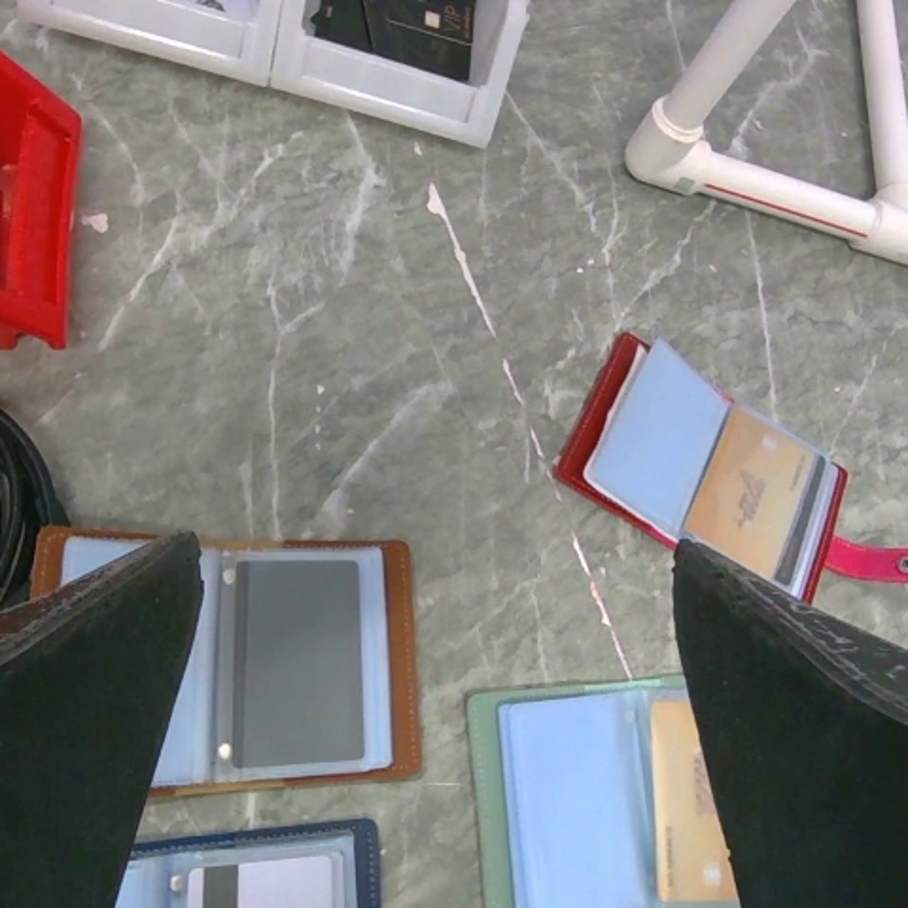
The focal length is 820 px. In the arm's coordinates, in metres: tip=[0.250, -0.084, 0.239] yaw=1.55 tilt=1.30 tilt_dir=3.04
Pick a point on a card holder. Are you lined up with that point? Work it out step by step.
Card holder: at (220, 748)
Where the gripper would land if lowered vertically: (297, 694)
Gap right in the image ≈ -0.029 m
Gap up in the image ≈ -0.023 m
Image right, in the arm's axes = (cos(yaw), sin(yaw)) = (cos(1.55), sin(1.55)) = (0.021, 1.000)
Image up, in the arm's axes = (-sin(yaw), cos(yaw)) = (-1.000, 0.021)
Move = gap right * image right + gap up * image up = -0.029 * (0.021, 1.000) + (-0.023) * (-1.000, 0.021) = (0.022, -0.029) m
Goal = tip + move = (0.250, -0.084) + (0.022, -0.029) = (0.272, -0.113) m
Length of the move = sqrt(0.022^2 + (-0.029)^2) = 0.036 m
Lined up (within 0.02 m)? 0.036 >= 0.02, so no
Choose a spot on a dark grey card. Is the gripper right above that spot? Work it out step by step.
Dark grey card: at (299, 623)
Where the gripper would land if lowered vertically: (297, 694)
Gap right in the image ≈ -0.002 m
Gap up in the image ≈ 0.029 m
Image right, in the arm's axes = (cos(yaw), sin(yaw)) = (cos(1.55), sin(1.55)) = (0.021, 1.000)
Image up, in the arm's axes = (-sin(yaw), cos(yaw)) = (-1.000, 0.021)
Move = gap right * image right + gap up * image up = -0.002 * (0.021, 1.000) + 0.029 * (-1.000, 0.021) = (-0.029, -0.001) m
Goal = tip + move = (0.250, -0.084) + (-0.029, -0.001) = (0.221, -0.085) m
Length of the move = sqrt((-0.029)^2 + (-0.001)^2) = 0.029 m
Lined up (within 0.02 m)? 0.029 >= 0.02, so no
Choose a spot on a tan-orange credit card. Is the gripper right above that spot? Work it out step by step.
Tan-orange credit card: at (695, 859)
Where the gripper would land if lowered vertically: (297, 694)
Gap right in the image ≈ 0.185 m
Gap up in the image ≈ -0.064 m
Image right, in the arm's axes = (cos(yaw), sin(yaw)) = (cos(1.55), sin(1.55)) = (0.021, 1.000)
Image up, in the arm's axes = (-sin(yaw), cos(yaw)) = (-1.000, 0.021)
Move = gap right * image right + gap up * image up = 0.185 * (0.021, 1.000) + (-0.064) * (-1.000, 0.021) = (0.068, 0.184) m
Goal = tip + move = (0.250, -0.084) + (0.068, 0.184) = (0.318, 0.100) m
Length of the move = sqrt(0.068^2 + 0.184^2) = 0.196 m
Lined up (within 0.02 m)? 0.196 >= 0.02, so no
